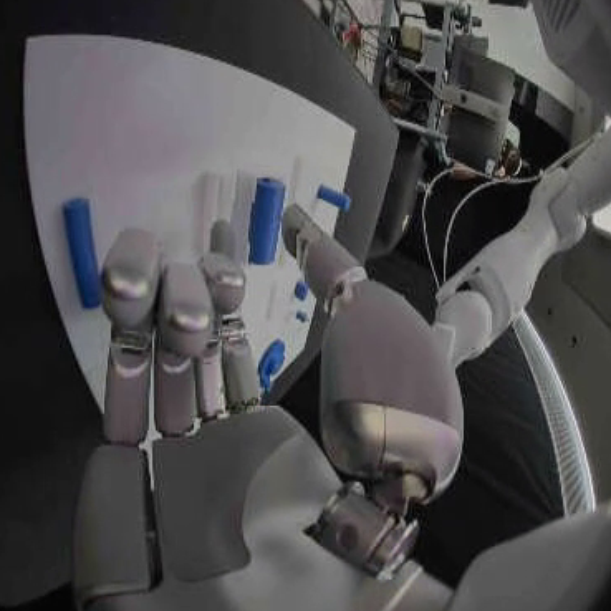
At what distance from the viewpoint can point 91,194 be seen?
0.241 feet

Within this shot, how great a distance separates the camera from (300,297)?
32.9cm

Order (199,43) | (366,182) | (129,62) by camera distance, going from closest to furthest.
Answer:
(129,62) → (199,43) → (366,182)

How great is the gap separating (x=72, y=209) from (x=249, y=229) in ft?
0.44

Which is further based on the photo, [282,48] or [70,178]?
[282,48]

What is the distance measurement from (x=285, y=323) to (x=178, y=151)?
27.4 centimetres

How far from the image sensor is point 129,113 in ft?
0.24

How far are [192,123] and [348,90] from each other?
23.7 centimetres

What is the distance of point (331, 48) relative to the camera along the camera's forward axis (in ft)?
0.59

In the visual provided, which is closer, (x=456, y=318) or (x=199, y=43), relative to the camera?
(x=199, y=43)

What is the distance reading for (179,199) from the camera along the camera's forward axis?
0.403 ft

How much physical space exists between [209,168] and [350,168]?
0.28 m

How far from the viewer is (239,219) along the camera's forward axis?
0.579 ft

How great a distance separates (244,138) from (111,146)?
3.82 inches

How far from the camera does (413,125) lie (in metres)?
0.96

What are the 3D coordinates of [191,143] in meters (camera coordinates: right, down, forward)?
(-0.070, -0.082, 0.112)

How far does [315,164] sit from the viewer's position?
242 mm

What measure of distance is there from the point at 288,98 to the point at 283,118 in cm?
1.6

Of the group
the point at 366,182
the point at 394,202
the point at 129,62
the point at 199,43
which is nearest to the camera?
the point at 129,62

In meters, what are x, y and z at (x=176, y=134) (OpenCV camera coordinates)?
(-0.075, -0.082, 0.101)

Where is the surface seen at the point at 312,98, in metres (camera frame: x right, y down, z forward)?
(0.014, -0.172, 0.193)

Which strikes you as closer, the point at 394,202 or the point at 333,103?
the point at 333,103

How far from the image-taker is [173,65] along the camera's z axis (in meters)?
0.08
